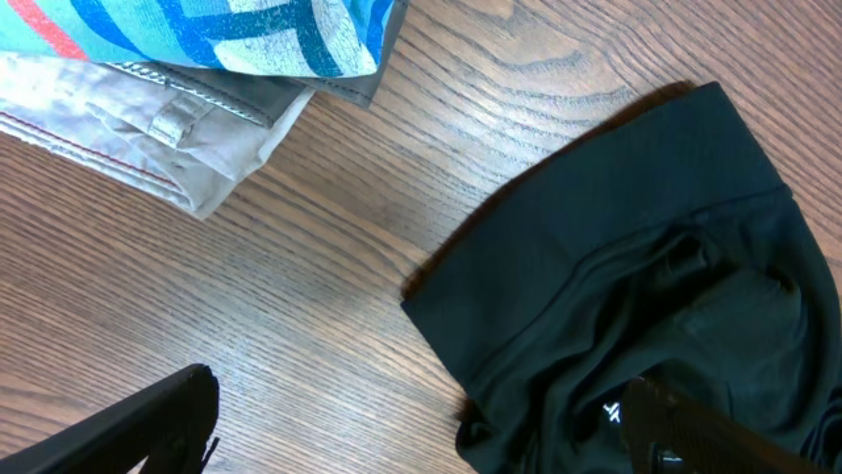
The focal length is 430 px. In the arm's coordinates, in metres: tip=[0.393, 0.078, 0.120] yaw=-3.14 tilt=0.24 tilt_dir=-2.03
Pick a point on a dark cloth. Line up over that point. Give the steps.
Dark cloth: at (638, 269)
Where the gripper would land: (393, 245)
Error right in the image ≈ 0.121 m
Error up in the image ≈ -0.009 m
Image right, in the arm's axes = (cos(yaw), sin(yaw)) = (cos(-3.14), sin(-3.14)) = (-1.000, -0.002)
Image up, in the arm's axes = (-sin(yaw), cos(yaw)) = (0.002, -1.000)
Move = error right * image right + error up * image up = 0.121 * (-1.000, -0.002) + (-0.009) * (0.002, -1.000) = (-0.121, 0.009) m
Goal = tip + move = (0.393, 0.078) + (-0.121, 0.009) = (0.272, 0.087) m
Distance to move = sqrt((-0.121)^2 + 0.009^2) = 0.121 m
Lined up before moving (within 0.02 m)? 0.121 >= 0.02, so no
